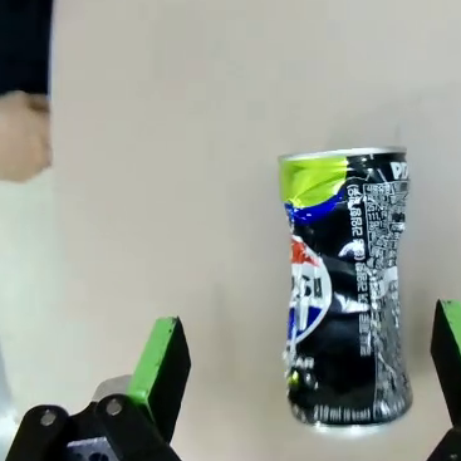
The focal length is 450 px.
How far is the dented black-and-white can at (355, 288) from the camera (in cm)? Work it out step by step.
Physical span: about 3.9 cm
Edge pixels: (290, 290), (398, 287)
Span in the image = sqrt((398 - 290)^2 + (290 - 287)^2) = 108 px
Depth = focal length * physical span / span in the image = 450 * 3.9 / 108 = 16.2 cm
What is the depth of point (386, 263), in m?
0.148
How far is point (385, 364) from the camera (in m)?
0.146
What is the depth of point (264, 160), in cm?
20.2
